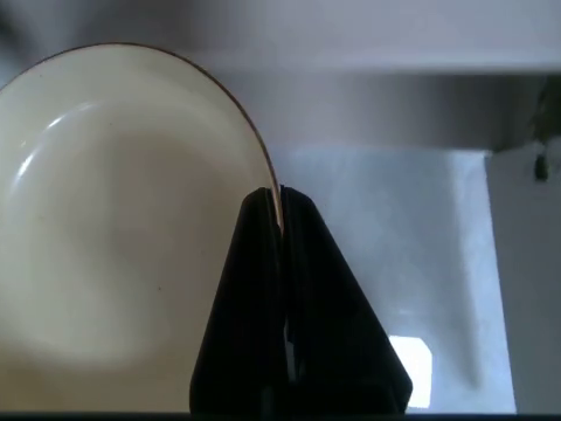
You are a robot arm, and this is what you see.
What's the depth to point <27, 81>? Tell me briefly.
In camera coordinates, point <27, 81> has a depth of 14.1 cm.
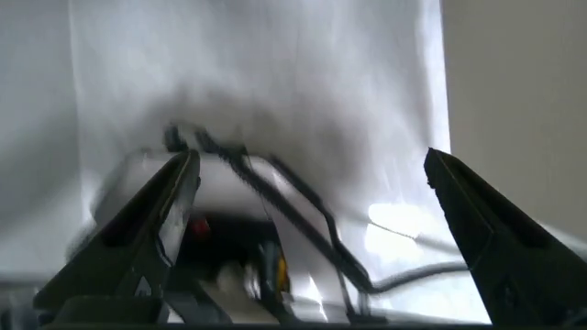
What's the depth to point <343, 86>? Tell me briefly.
In camera coordinates, point <343, 86> has a depth of 66.9 cm.
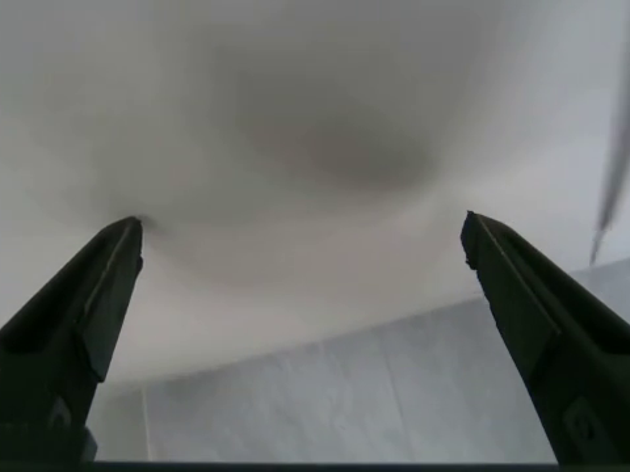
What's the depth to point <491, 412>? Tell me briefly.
In camera coordinates, point <491, 412> has a depth of 57.9 cm.
